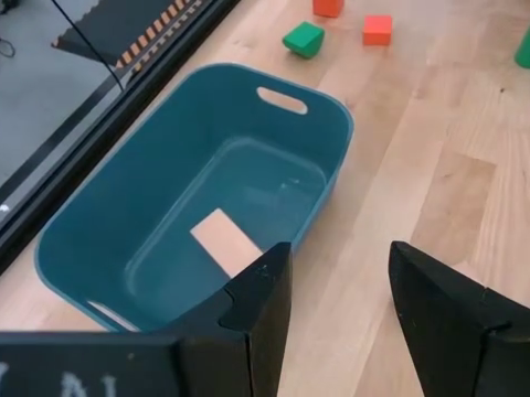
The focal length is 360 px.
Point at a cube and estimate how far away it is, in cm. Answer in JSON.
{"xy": [304, 39], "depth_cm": 38.9}
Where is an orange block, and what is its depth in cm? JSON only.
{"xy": [377, 22], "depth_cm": 40.1}
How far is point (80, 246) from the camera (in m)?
0.248
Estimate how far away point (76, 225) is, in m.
0.244
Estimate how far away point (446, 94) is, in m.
0.360
